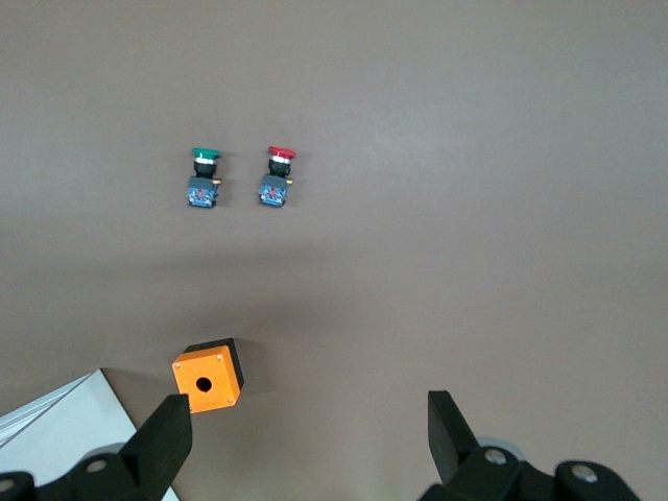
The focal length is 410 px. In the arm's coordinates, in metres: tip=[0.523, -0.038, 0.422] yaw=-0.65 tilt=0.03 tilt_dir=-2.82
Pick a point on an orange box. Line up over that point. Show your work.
Orange box: at (207, 370)
Where the gripper would land: (331, 250)
Offset right in the image: about -0.173 m
Offset up in the image: about -0.156 m
Image right, in the arm's axes = (cos(yaw), sin(yaw)) = (cos(-0.65), sin(-0.65)) = (0.796, -0.605)
Image up, in the arm's axes = (-sin(yaw), cos(yaw)) = (0.605, 0.796)
Move = offset right * image right + offset up * image up = -0.173 * (0.796, -0.605) + (-0.156) * (0.605, 0.796) = (-0.232, -0.020) m
Goal = tip + move = (0.523, -0.038) + (-0.232, -0.020) = (0.291, -0.058) m
Distance to move = sqrt((-0.232)^2 + (-0.020)^2) = 0.233 m
Lined up already (within 0.02 m)? 0.233 >= 0.02, so no
